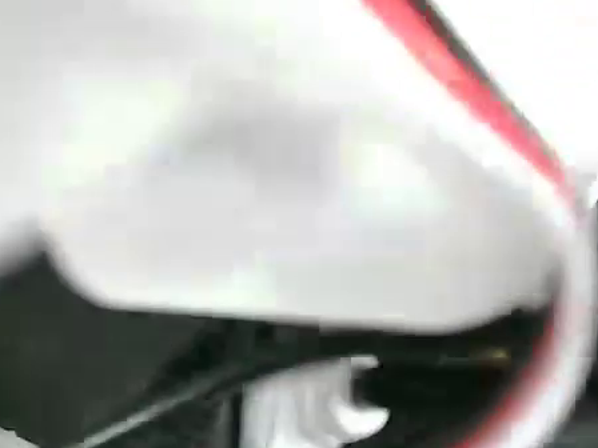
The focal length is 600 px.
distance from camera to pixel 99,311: 25 cm
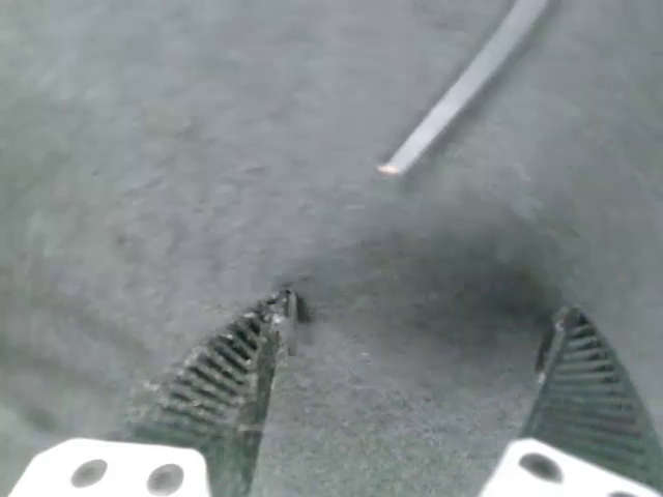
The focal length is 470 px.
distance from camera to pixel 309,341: 12 cm
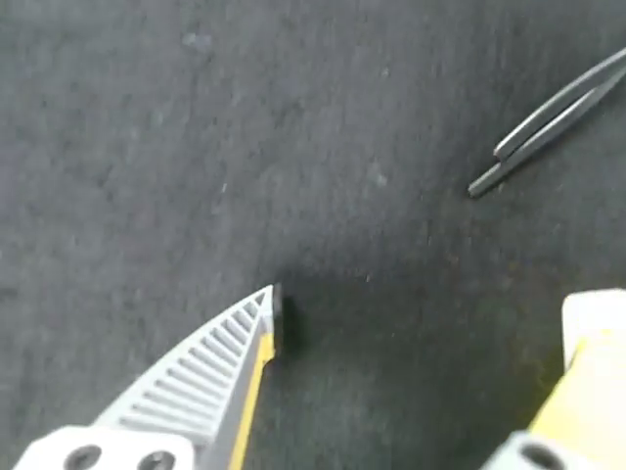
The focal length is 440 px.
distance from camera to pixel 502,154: 13 cm
